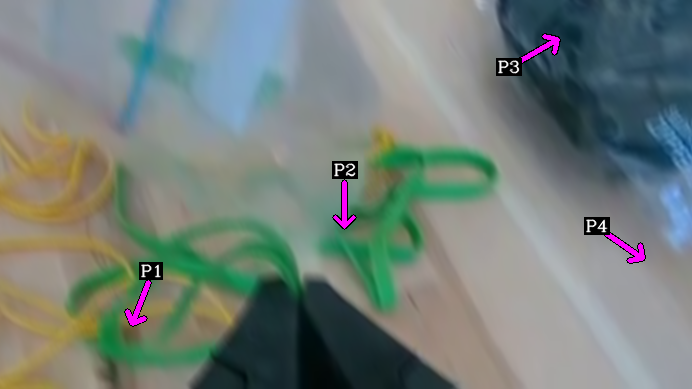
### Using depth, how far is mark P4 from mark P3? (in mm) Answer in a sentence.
As the crow flies, mark P4 to mark P3 is 96 mm.

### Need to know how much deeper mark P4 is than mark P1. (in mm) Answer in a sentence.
The front-to-back separation from mark P1 back to mark P4 is 70 mm.

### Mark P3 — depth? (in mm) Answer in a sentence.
Along the camera's viewing axis, mark P3 is 266 mm out.

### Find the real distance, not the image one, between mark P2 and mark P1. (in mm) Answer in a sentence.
The vector from mark P2 to mark P1 has a length of 88 mm.

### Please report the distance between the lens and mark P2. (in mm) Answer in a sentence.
In camera coordinates, mark P2 has a depth of 238 mm.

